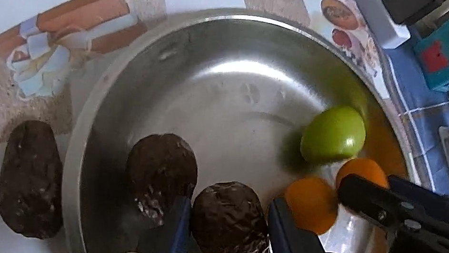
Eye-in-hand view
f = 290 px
Which way must the steel bowl at <235, 83> move to reach the green fruit at <335, 134>, left or right?
Right

In the photo, does the orange at <312, 199> lie right or left of the steel bowl at <235, 83>?
Right

Which vertical direction in the frame gets the steel bowl at <235, 83> over to the green fruit at <335, 134>?
Down

Toward the green fruit at <335, 134>, does the orange at <312, 199> need to move up or down in the image?
Up

I'm curious, is the green fruit at <335, 134> wider than 0.9 inches? Reply YES or NO.
YES

